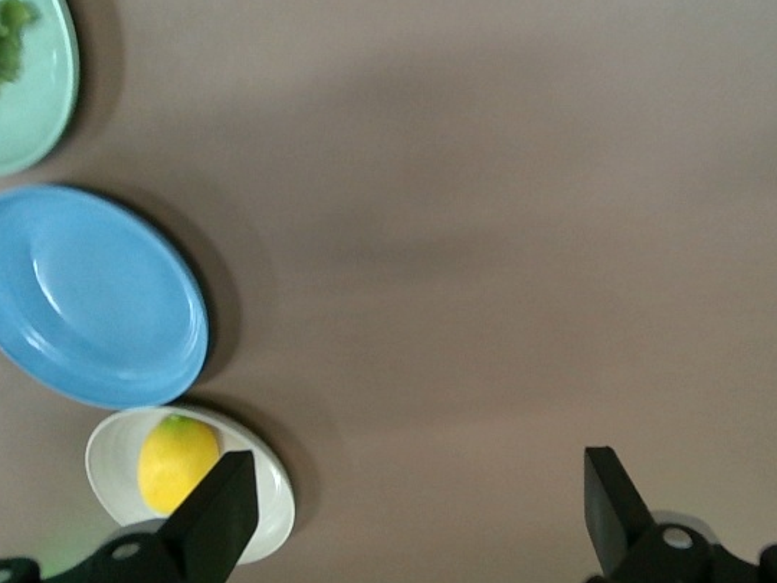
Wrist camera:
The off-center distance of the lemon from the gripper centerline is 21.9 cm left.
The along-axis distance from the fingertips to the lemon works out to 27.9 cm.
